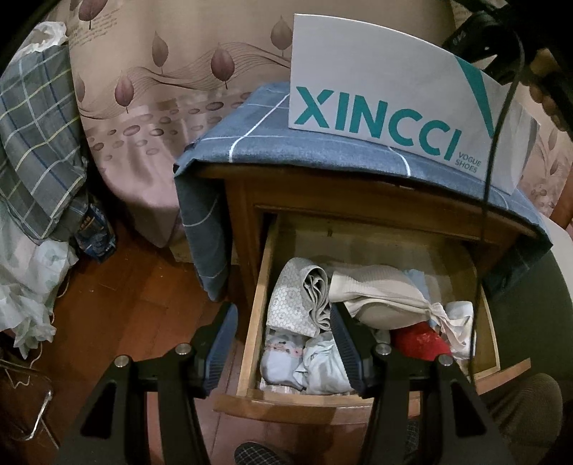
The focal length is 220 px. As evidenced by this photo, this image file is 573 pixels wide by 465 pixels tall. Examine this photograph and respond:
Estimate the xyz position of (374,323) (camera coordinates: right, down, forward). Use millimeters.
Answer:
(106, 90, 228)

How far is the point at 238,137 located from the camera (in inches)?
6.25

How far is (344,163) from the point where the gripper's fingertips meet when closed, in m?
0.100

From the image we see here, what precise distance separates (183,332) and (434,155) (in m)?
0.627

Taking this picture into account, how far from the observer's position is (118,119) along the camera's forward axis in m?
0.378

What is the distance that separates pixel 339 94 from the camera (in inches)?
5.94

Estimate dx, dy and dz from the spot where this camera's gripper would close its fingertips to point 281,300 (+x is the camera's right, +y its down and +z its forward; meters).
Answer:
(-0.002, 0.027, 0.114)

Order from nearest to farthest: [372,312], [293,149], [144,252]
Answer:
1. [293,149]
2. [372,312]
3. [144,252]

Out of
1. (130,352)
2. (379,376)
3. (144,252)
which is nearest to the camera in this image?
(379,376)

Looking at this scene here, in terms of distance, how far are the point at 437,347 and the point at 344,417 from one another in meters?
0.152

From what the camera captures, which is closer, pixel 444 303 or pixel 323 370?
pixel 323 370

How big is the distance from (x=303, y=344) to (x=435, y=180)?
0.719 feet

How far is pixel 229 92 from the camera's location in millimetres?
423

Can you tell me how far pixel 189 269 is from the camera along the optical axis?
0.641 metres

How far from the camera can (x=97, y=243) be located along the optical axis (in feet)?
1.953

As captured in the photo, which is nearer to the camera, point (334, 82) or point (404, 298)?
point (334, 82)

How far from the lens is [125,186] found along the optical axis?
475mm

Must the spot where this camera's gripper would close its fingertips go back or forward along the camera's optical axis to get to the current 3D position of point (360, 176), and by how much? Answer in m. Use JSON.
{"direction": "forward", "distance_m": 0.027}

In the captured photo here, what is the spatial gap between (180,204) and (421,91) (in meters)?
0.239

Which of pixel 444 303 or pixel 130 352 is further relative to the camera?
pixel 130 352

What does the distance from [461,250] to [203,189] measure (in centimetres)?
43.1

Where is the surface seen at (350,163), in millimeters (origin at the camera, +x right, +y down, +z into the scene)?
(46, -56, 137)

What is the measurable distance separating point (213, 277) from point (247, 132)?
0.227 m

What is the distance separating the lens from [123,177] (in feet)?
1.526

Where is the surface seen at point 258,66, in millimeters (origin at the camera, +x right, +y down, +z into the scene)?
(-58, -426, 391)

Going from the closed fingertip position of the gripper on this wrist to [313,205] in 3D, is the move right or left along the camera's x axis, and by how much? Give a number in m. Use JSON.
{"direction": "right", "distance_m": 0.032}

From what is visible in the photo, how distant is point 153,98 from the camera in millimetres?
366
